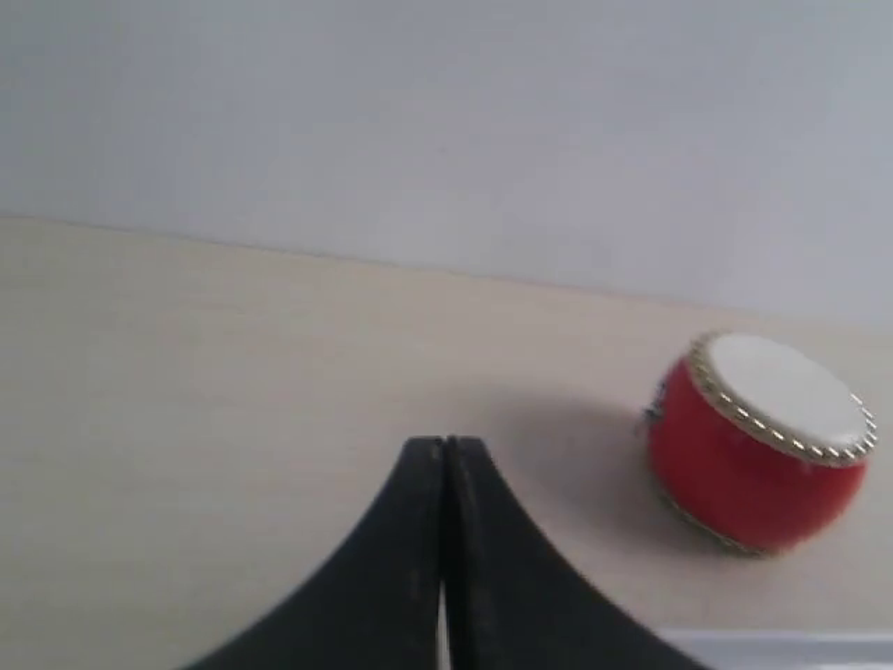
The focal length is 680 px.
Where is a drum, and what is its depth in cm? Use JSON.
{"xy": [754, 452], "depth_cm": 43.0}
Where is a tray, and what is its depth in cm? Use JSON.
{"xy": [782, 649], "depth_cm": 41.4}
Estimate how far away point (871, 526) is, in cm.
52.4
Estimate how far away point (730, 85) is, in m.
0.615
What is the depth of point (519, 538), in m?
0.084
